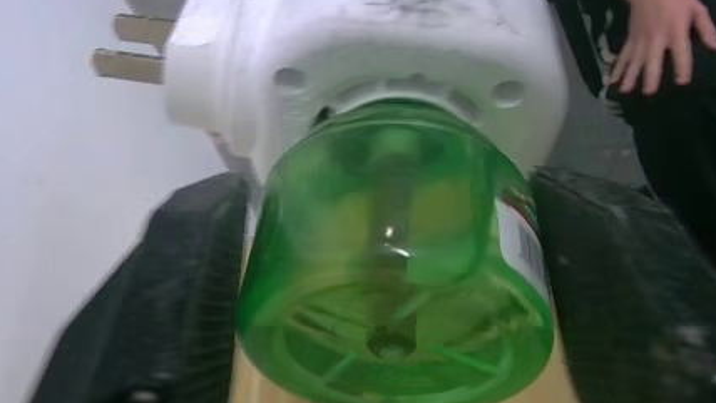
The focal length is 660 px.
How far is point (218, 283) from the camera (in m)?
0.078
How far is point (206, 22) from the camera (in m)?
0.116
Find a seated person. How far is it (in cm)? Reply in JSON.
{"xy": [671, 4], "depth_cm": 85.4}
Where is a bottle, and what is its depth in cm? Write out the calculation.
Position in the image: (397, 266)
Endpoints: (248, 260), (542, 260)
Size in pixels = 542 - 248 = 294 px
Actual size ≈ 3.6 cm
Distance = focal length × actual size / size in pixels = 660 × 3.6 / 294 = 8.1 cm
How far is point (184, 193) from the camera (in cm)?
9.0
